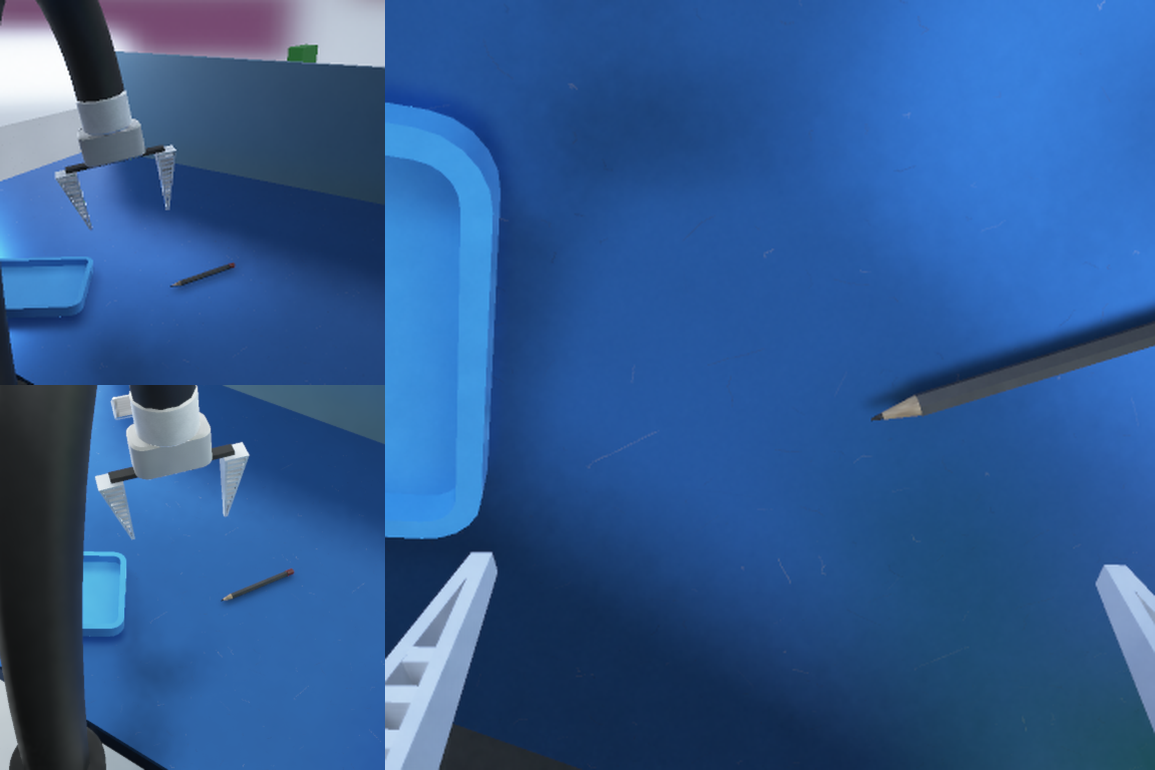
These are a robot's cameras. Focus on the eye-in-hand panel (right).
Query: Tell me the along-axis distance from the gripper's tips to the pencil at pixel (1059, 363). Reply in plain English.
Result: Along the gripper's pointing direction, the pencil at pixel (1059, 363) lies ahead of the fingertips by 4.2 in.
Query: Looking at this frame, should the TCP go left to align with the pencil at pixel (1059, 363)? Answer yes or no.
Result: no
